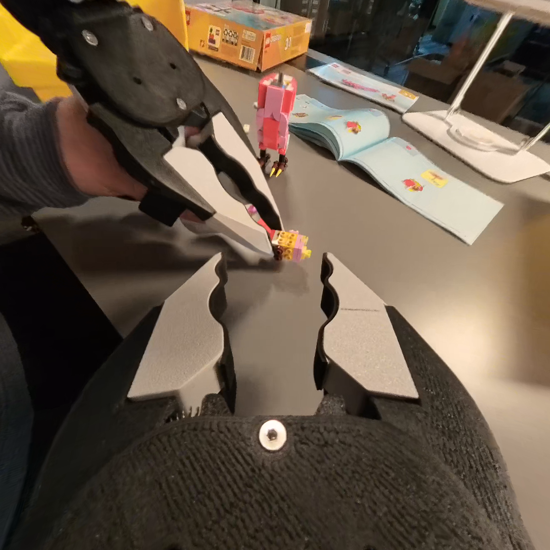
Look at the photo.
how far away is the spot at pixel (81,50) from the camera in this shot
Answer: It's 10.2 centimeters away.
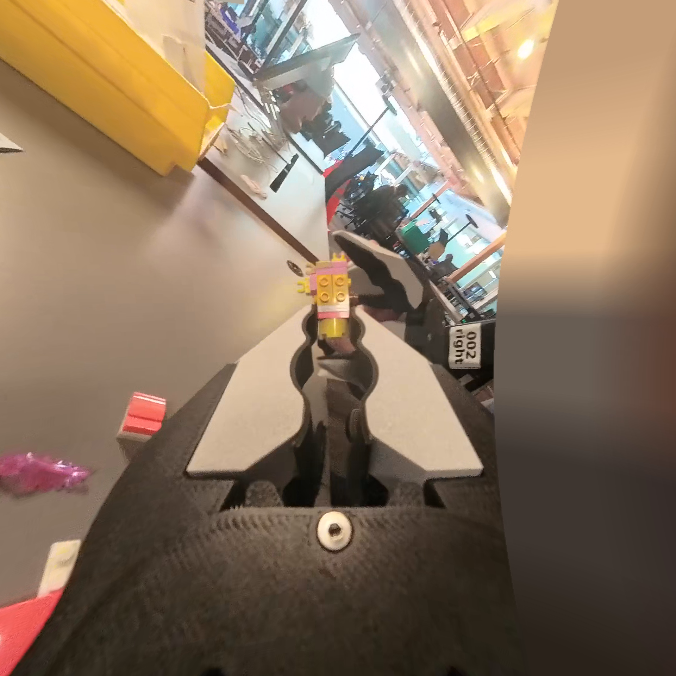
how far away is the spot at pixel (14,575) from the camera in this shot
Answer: It's 9.5 centimeters away.
